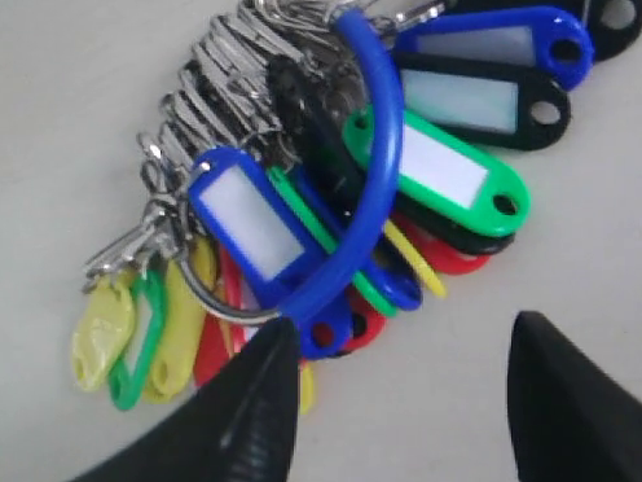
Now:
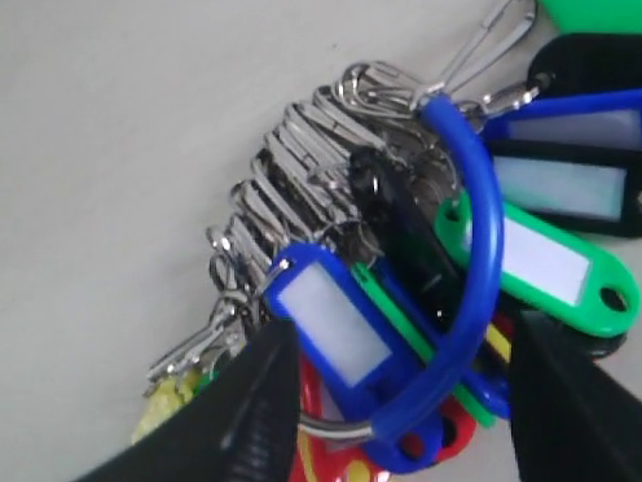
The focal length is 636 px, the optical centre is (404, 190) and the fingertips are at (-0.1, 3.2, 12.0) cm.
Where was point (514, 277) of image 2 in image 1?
[414, 182]
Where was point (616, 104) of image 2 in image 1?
[511, 21]
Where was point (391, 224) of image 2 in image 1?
[305, 132]
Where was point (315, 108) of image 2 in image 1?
[239, 20]
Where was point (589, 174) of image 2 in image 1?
[487, 88]
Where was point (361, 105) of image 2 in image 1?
[283, 18]
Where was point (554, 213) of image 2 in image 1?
[456, 125]
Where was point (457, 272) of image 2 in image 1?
[360, 174]
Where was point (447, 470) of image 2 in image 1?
[359, 362]
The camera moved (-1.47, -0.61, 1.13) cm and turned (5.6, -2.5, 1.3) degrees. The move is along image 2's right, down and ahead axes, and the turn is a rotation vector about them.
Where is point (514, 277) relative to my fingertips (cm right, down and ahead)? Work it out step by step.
Same point in image 1: (414, 182)
Lens distortion: small
Without the rotation = (414, 182) rotated by (-5.6, 2.5, -1.3) degrees = (442, 244)
Disparity in x = 442 - 514 = -72 px
Pixels from centre = 442 - 404 = 38 px
Depth = (focal length * move right - pixels from centre * move ahead) / disparity = (636 * (-1.47) - 38 * 1.13) / (-72) = (-934.92 - 42.94) / (-72) = -977.86 / (-72) = 13.6 cm
Right of the camera = (x - centre x) * depth / focal length = (514 - 404) * 13.6 / 636 = 2.4 cm
Down from the camera = (y - centre y) * depth / focal length = (277 - 190) * 13.6 / 636 = 1.9 cm
From the fingertips = (right, down, depth) - fingertips = (2.4, 1.9, 13.6) - (-0.1, 3.2, 12.0) = (2.5, -1.3, 1.6) cm
Between the fingers? no
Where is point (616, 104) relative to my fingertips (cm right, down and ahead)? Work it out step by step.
Same point in image 1: (511, 21)
Lens distortion: small
Without the rotation = (511, 21) rotated by (-5.6, 2.5, -1.3) degrees = (534, 82)
Disparity in x = 534 - 616 = -82 px
Pixels from centre = 534 - 404 = 130 px
Depth = (focal length * move right - pixels from centre * move ahead) / disparity = (636 * (-1.47) - 130 * 1.13) / (-82) = (-934.92 - 146.9) / (-82) = -1081.82 / (-82) = 13.2 cm
Right of the camera = (x - centre x) * depth / focal length = (616 - 404) * 13.2 / 636 = 4.4 cm
Down from the camera = (y - centre y) * depth / focal length = (104 - 190) * 13.2 / 636 = -1.8 cm
From the fingertips = (right, down, depth) - fingertips = (4.4, -1.8, 13.2) - (-0.1, 3.2, 12.0) = (4.5, -5.0, 1.2) cm
Between the fingers? no
